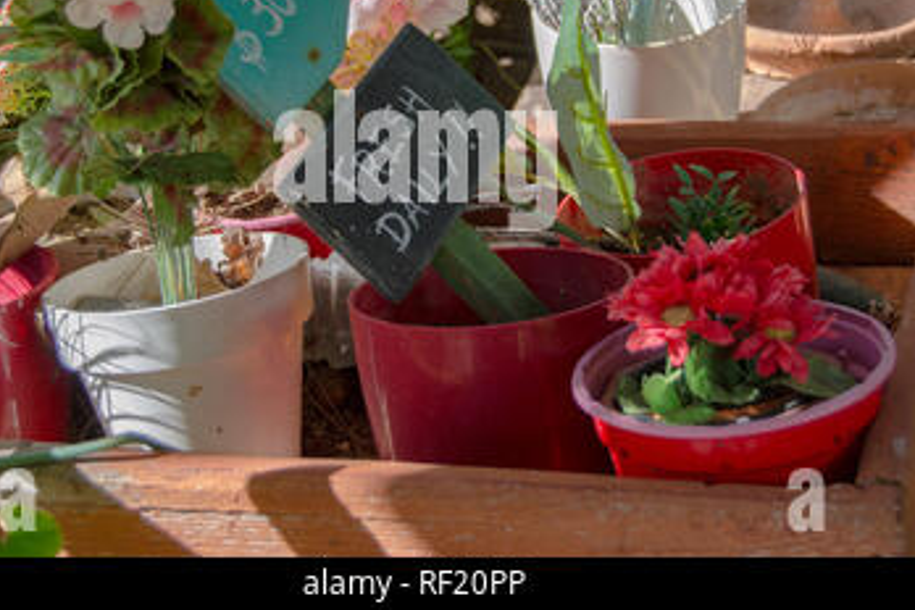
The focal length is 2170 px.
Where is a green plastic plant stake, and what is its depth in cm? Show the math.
Position in the image: (485, 277)
Edge pixels: (445, 240), (529, 319)
Size in the image = sqrt((529 - 445)**2 + (319 - 240)**2) = 115 px
Real size ~ 6.3 cm
Distance from the camera = focal length * real size / size in the image = 2170 * 6.3 / 115 = 118.9 cm
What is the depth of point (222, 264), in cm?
127.3
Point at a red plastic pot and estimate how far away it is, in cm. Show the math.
Position in the image: (753, 437)
Edge pixels: (598, 432), (879, 403)
Size in the image = sqrt((879 - 598)**2 + (432 - 403)**2) = 282 px
Real size ~ 13.8 cm
Distance from the camera = focal length * real size / size in the image = 2170 * 13.8 / 282 = 106.2 cm
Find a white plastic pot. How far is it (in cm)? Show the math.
Position in the image: (193, 353)
Edge pixels: (51, 332), (301, 366)
Size in the image = sqrt((301 - 51)**2 + (366 - 332)**2) = 252 px
Real size ~ 13.8 cm
Distance from the camera = focal length * real size / size in the image = 2170 * 13.8 / 252 = 118.8 cm
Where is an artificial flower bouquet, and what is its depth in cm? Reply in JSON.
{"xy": [72, 17], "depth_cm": 102.8}
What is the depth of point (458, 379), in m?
1.149
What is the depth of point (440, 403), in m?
1.157
